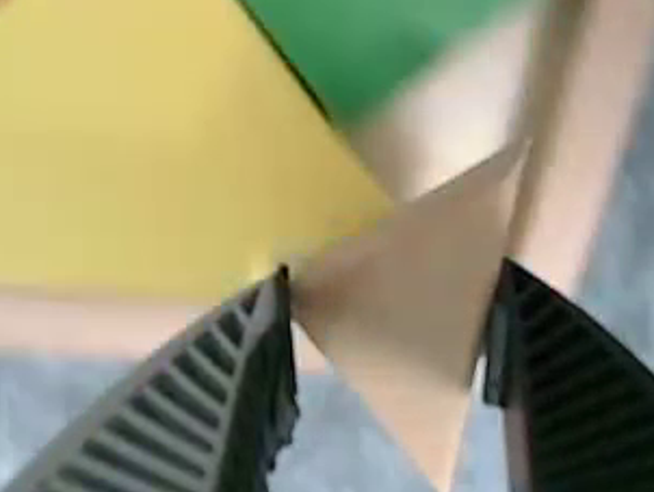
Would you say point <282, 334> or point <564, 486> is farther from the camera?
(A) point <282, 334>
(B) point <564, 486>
(A)
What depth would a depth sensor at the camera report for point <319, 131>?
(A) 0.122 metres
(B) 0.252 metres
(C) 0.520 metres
(A)
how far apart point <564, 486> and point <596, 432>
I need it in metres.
0.008 metres
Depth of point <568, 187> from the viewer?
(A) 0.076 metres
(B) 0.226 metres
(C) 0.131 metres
(C)
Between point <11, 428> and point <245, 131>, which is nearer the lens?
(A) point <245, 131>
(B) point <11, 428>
(A)
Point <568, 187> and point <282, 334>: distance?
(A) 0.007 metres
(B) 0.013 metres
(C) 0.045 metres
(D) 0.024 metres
(C)
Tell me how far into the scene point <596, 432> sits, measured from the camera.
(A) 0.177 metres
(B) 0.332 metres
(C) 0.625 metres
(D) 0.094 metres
(D)
